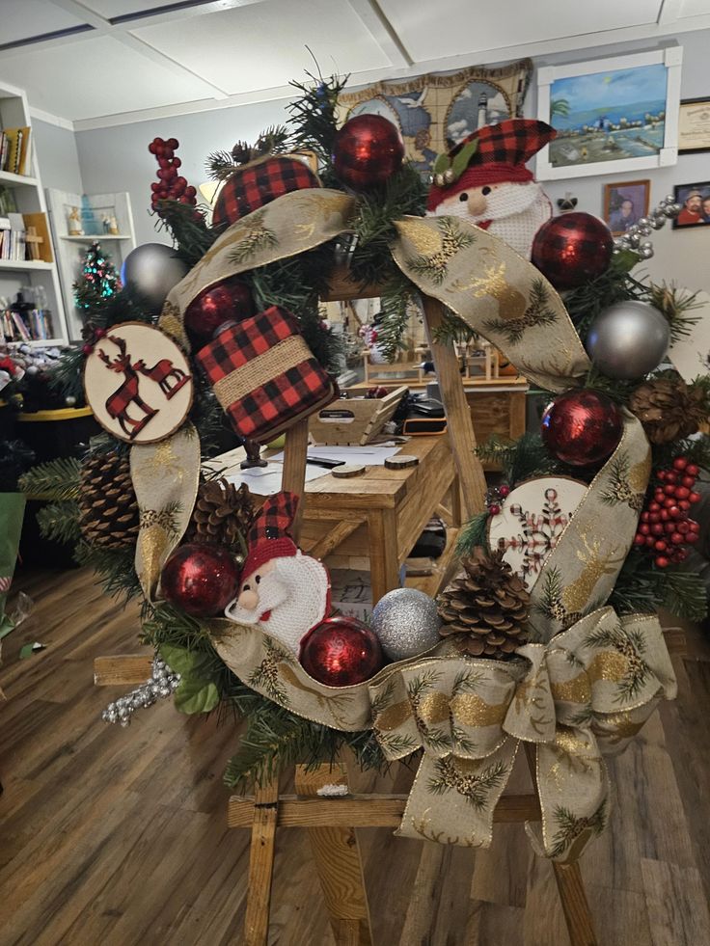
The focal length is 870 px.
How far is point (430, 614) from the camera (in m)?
0.87
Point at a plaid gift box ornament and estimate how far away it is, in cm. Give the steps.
Position in the image: (265, 374)
Edges: (228, 325), (299, 419)
Size in pixels = √((299 - 228)² + (419 - 325)²) = 118 px
Actual size ≈ 11.7 cm
Depth = focal length · actual size / size in pixels = 870 · 11.7 / 118 = 86.3 cm
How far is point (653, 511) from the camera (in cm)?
85.1
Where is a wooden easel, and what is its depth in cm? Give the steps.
Position in the image: (307, 783)
Edges: (336, 942), (427, 301)
Size in pixels = √((427 - 336)² + (942 - 301)²) = 647 px
Actual size ≈ 69.6 cm
Depth = focal length · actual size / size in pixels = 870 · 69.6 / 647 = 93.6 cm
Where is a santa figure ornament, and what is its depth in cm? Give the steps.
Position in the image: (281, 579)
Edges: (273, 496), (290, 650)
Size in pixels = √((290 - 273)² + (650 - 496)²) = 155 px
Actual size ≈ 15.2 cm
Depth = focal length · actual size / size in pixels = 870 · 15.2 / 155 = 85.3 cm
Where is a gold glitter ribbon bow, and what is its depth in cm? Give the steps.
Position in the image: (526, 709)
Edges: (416, 778), (670, 665)
Size in pixels = √((670 - 416)² + (778 - 665)²) = 278 px
Actual size ≈ 26.2 cm
Depth = focal length · actual size / size in pixels = 870 · 26.2 / 278 = 82.0 cm
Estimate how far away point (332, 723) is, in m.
0.83
